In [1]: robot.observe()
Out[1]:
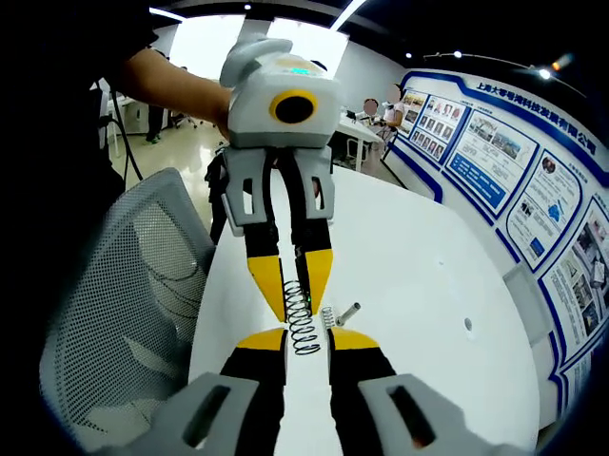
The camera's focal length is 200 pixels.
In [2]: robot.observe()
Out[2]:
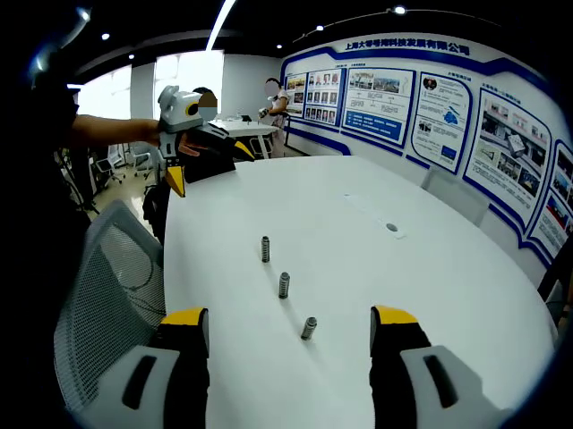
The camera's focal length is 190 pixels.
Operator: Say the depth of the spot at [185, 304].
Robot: 26.5cm.
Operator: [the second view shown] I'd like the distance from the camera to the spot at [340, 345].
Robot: 23.4cm.
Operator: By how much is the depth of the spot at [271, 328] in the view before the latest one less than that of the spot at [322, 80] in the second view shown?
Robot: 244.4cm.
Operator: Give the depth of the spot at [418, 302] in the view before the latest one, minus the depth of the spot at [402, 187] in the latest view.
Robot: -45.4cm.
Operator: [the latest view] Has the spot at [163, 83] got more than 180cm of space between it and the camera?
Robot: Yes.
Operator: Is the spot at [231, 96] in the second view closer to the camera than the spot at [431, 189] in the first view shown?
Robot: No.
